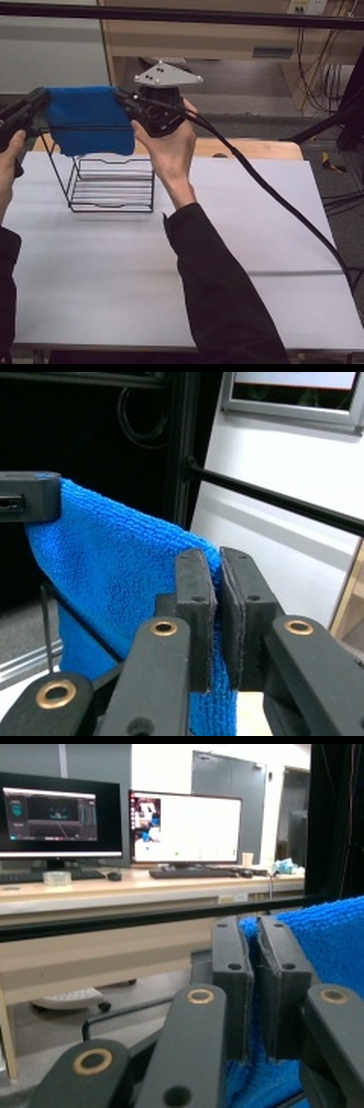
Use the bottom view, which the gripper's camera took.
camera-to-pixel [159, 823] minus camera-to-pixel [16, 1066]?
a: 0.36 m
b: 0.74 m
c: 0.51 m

a

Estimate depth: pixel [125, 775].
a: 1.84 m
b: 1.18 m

a

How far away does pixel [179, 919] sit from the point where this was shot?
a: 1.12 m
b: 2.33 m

a

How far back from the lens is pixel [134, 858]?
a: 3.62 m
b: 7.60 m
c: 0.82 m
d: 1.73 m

d

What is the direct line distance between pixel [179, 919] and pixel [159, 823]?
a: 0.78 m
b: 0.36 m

a

